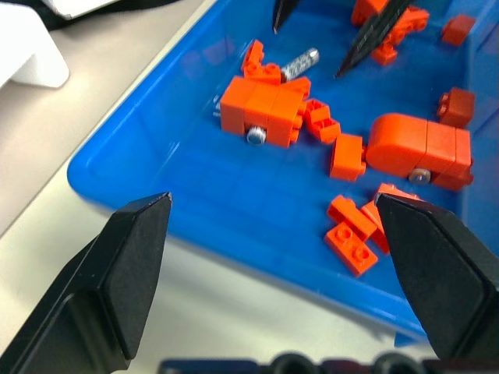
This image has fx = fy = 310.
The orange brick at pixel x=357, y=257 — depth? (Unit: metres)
0.17 metres.

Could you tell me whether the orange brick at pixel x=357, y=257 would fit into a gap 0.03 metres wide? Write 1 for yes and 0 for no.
1

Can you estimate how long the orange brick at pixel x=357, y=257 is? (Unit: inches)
1 inch.

